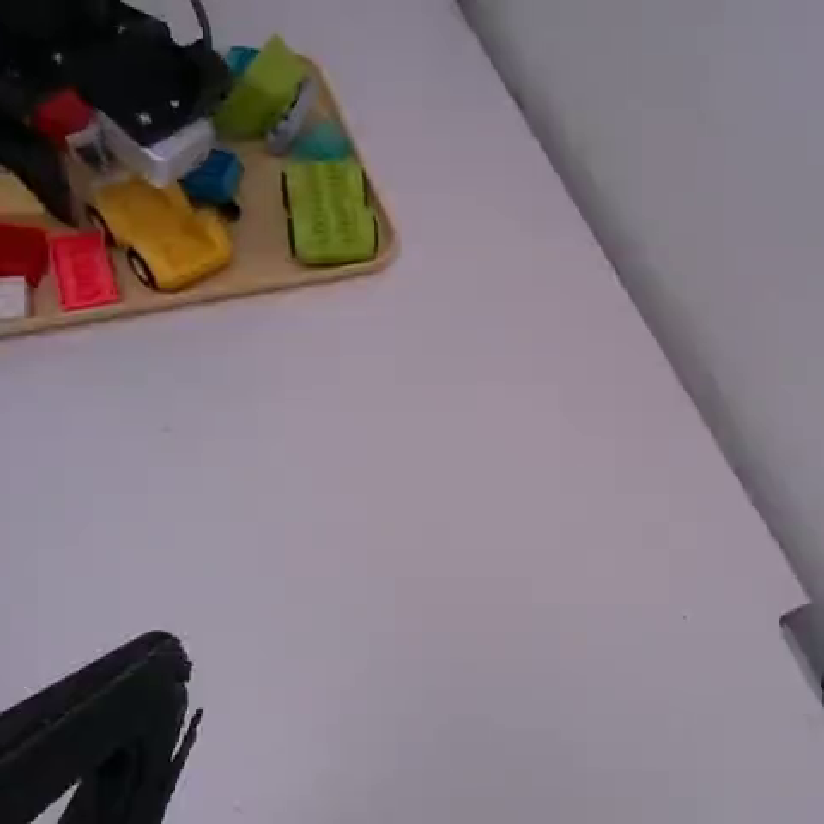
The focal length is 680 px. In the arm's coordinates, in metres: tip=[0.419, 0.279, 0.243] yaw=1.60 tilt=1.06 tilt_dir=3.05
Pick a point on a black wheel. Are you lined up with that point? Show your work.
Black wheel: at (136, 261)
Going straight down, the gripper lands at: (394, 811)
Error right in the image ≈ -0.196 m
Error up in the image ≈ 0.307 m
Image right, in the arm's axes = (cos(yaw), sin(yaw)) = (cos(1.60), sin(1.60)) = (-0.029, 1.000)
Image up, in the arm's axes = (-sin(yaw), cos(yaw)) = (-1.000, -0.029)
Move = error right · image right + error up · image up = -0.196 · (-0.029, 1.000) + 0.307 · (-1.000, -0.029) = (-0.301, -0.205) m
Target = tip + move = (0.419, 0.279) + (-0.301, -0.205) = (0.118, 0.074) m
Distance to move = √((-0.301)² + (-0.205)²) = 0.364 m
Lined up (within 0.02 m)? 0.364 ≥ 0.02, so no
